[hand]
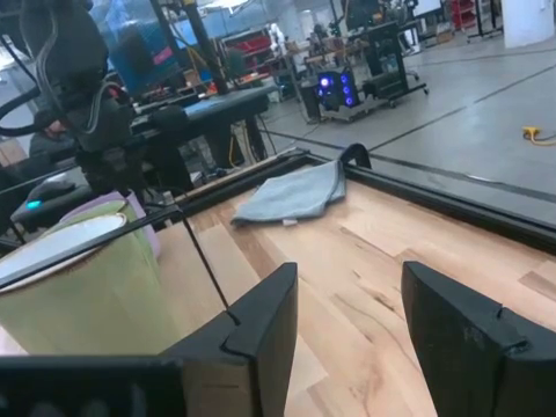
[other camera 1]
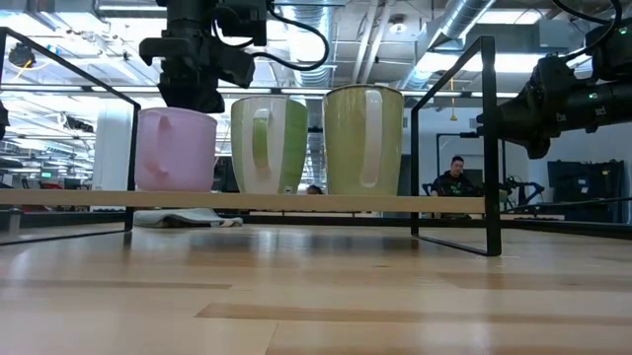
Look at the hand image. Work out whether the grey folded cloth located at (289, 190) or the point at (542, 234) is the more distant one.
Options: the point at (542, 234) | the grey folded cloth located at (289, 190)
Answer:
the grey folded cloth located at (289, 190)
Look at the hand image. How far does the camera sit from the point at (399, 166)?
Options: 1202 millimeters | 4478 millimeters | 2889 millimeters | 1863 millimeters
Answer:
2889 millimeters
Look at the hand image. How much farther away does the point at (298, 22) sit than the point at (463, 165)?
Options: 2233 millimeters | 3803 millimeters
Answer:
2233 millimeters
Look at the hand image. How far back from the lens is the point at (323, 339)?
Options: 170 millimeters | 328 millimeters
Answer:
328 millimeters
